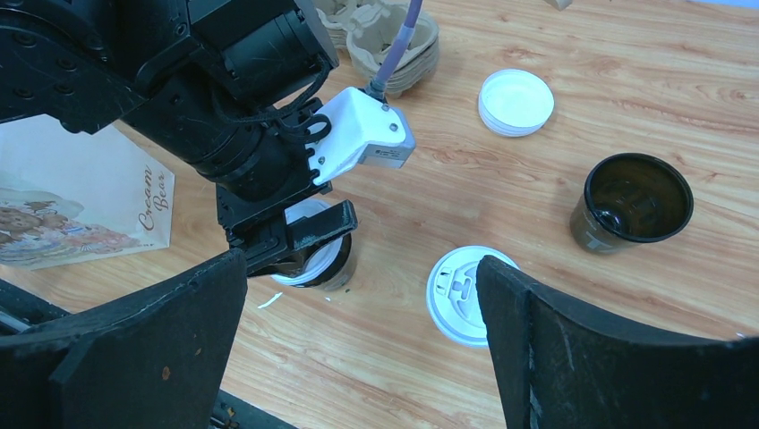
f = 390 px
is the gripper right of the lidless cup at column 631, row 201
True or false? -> false
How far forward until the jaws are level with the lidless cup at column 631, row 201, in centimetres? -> 18.6 cm
